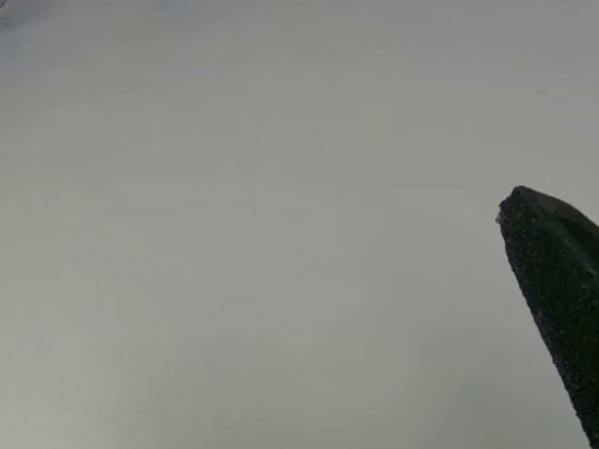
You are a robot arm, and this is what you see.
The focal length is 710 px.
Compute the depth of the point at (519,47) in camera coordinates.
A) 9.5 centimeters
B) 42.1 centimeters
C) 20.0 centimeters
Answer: B)
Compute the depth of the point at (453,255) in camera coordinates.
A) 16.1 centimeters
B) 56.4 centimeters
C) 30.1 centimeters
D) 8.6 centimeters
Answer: C)
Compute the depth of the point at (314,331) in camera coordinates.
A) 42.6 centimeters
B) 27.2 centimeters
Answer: B)
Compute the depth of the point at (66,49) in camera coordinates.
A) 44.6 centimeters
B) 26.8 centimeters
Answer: A)
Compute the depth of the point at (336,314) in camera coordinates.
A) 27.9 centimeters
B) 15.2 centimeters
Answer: A)
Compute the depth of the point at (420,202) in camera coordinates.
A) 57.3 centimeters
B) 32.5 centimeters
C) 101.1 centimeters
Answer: B)
